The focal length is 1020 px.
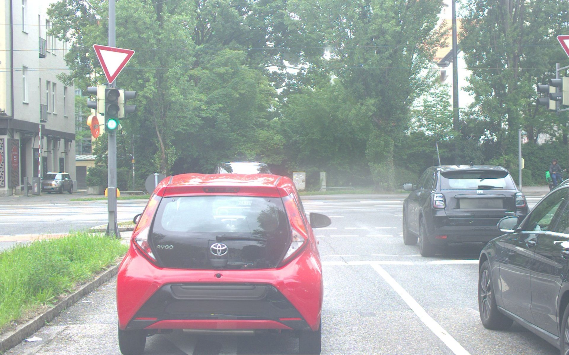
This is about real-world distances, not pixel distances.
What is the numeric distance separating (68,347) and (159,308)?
4.39 feet

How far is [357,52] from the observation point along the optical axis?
4885cm

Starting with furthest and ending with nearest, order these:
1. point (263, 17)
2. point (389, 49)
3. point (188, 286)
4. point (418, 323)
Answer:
point (263, 17)
point (389, 49)
point (418, 323)
point (188, 286)

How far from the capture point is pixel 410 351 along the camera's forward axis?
8.39 meters

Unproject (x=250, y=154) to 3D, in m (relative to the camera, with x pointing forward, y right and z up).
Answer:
(58.01, -1.84, 1.12)

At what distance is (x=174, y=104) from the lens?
171ft

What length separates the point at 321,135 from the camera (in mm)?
57820

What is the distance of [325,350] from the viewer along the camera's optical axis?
7594mm

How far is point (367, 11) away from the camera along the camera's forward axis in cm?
4774

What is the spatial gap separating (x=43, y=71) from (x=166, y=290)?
5901 centimetres

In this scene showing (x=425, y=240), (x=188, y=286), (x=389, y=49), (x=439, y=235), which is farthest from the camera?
(x=389, y=49)

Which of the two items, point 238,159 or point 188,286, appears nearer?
point 188,286

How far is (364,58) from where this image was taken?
4835 cm

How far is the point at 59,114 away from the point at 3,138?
47.5 ft

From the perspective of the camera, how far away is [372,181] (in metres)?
61.1

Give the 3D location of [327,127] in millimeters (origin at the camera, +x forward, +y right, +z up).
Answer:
(58275, 2578, 2652)

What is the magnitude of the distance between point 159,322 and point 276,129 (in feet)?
174

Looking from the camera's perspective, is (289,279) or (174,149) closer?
(289,279)

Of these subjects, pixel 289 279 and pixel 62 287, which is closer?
pixel 289 279

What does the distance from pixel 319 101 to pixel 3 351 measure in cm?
5110

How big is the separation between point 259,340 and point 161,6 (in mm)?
44885

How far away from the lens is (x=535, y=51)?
188 ft

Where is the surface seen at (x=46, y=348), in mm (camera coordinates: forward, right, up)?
(8390, -1955, -1432)
